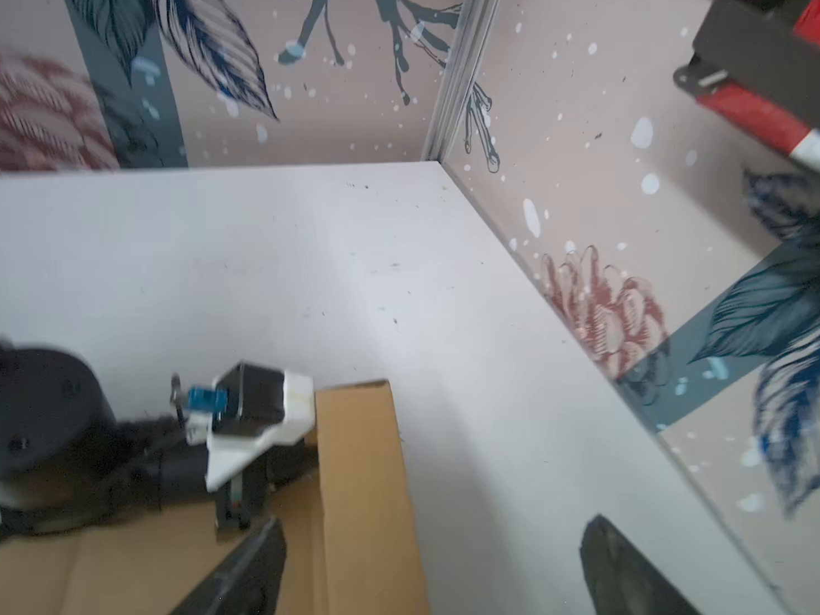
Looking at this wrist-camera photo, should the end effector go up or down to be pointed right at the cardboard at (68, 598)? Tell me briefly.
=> Needs to go down.
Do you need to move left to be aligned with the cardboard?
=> yes
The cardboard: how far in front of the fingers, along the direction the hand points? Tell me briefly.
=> 87 millimeters more.
